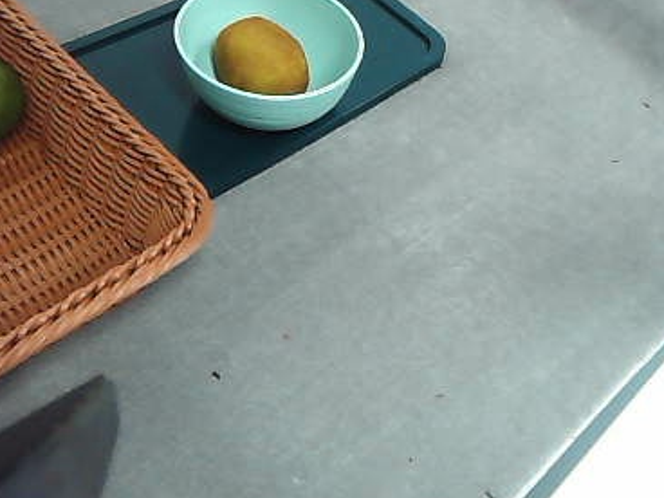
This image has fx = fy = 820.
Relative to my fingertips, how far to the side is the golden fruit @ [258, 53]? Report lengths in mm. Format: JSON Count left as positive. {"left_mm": 96}
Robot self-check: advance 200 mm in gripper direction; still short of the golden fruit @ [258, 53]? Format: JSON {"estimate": true}
